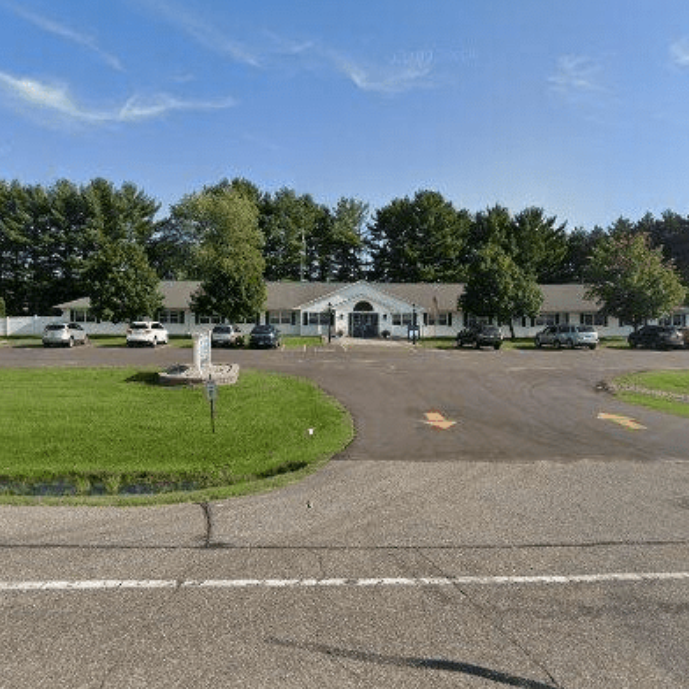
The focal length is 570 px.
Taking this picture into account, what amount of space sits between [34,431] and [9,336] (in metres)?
48.7

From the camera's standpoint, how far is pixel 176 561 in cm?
547

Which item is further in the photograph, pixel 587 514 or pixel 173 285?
pixel 173 285

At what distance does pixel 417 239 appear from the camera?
7518 cm

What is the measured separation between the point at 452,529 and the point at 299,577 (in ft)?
6.80

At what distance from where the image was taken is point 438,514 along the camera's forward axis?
279 inches

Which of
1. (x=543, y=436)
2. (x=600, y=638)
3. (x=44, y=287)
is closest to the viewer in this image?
(x=600, y=638)

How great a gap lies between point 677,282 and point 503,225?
2630 centimetres

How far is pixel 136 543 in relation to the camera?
5.86 meters

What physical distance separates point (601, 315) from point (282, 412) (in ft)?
174

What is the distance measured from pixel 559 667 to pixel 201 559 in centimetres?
318

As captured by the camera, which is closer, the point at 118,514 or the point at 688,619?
the point at 688,619

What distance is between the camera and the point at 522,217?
2926 inches

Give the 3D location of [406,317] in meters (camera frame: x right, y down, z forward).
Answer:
(6.06, -2.84, 56.43)

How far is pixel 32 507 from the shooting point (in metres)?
7.01

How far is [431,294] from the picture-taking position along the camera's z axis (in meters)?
61.5

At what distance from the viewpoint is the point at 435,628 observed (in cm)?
441

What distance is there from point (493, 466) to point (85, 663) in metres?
6.89

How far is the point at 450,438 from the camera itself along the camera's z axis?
11.5 meters

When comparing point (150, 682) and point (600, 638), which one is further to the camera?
point (600, 638)

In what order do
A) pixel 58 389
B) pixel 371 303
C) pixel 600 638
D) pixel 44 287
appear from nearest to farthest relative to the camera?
pixel 600 638, pixel 58 389, pixel 371 303, pixel 44 287

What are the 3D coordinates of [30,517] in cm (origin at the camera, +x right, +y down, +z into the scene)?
(-362, 197, 661)

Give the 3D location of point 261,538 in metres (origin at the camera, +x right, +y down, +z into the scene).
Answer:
(-0.89, 2.02, 6.14)
